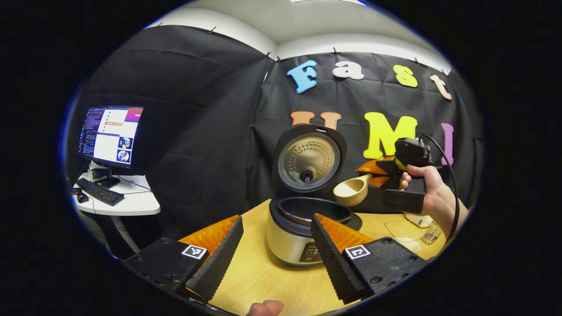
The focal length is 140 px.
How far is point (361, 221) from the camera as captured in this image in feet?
0.841

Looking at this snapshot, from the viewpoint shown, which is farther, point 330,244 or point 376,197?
point 376,197

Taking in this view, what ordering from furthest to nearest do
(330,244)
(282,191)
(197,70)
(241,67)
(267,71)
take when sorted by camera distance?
(267,71) > (241,67) > (197,70) > (282,191) > (330,244)

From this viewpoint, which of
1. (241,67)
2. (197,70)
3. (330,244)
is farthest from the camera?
(241,67)

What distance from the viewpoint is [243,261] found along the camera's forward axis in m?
0.249

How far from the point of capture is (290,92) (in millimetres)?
941

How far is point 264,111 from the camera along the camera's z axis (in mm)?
951

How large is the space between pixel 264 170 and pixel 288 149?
1.848 feet

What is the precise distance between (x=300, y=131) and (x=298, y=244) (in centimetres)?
29.3

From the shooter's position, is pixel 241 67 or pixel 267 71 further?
pixel 267 71

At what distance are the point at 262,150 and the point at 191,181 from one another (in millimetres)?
516

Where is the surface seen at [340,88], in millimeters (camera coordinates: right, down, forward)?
(405, -542, 758)

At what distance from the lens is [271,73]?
1021 mm

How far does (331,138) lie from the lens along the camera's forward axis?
1.212 feet

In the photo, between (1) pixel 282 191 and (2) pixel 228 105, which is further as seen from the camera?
(2) pixel 228 105

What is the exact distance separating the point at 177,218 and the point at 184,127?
0.647 m

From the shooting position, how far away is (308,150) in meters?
0.390

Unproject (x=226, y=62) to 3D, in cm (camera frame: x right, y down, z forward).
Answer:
(-39.2, -79.3, 71.6)

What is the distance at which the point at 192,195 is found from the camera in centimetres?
70.7

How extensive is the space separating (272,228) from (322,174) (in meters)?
0.252

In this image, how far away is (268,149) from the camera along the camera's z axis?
2.910 ft

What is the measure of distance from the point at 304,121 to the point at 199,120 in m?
0.656

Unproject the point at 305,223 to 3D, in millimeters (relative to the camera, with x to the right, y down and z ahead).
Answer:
(49, 141, 244)
